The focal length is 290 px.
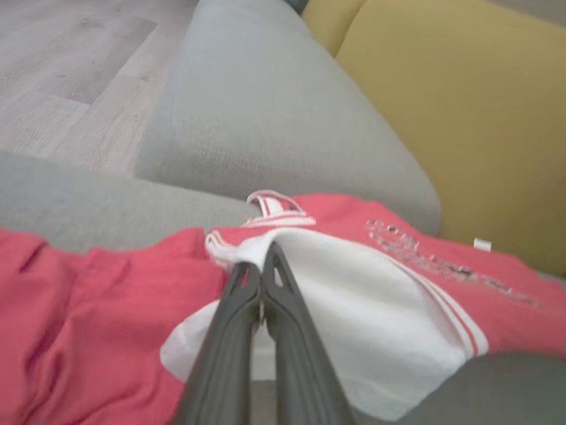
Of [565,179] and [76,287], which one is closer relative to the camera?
[76,287]

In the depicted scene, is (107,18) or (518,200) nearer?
(518,200)

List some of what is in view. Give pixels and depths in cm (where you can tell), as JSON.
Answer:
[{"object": "white sleeve", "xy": [354, 319]}, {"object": "grey cushion", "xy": [265, 118], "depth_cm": 47.2}, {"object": "yellow cushion", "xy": [500, 118], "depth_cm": 56.8}]

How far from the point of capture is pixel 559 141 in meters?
0.473

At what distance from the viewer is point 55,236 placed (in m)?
0.176

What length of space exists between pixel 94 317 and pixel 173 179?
29.6cm

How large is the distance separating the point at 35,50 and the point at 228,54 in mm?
944

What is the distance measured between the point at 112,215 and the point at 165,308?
0.103 m

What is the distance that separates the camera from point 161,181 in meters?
0.402

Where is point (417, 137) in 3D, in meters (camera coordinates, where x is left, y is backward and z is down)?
(-0.335, -0.753, -0.186)

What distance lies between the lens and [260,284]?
3.20 inches

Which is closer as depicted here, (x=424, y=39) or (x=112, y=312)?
(x=112, y=312)

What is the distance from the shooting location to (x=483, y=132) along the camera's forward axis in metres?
0.594

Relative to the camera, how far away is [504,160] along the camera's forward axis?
54.4 cm

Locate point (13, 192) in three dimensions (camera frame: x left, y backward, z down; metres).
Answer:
(0.201, -0.195, -0.015)

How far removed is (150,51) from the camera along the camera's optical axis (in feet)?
4.628

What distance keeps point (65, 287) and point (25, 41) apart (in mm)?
1458

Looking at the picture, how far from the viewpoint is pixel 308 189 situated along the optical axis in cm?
45.0
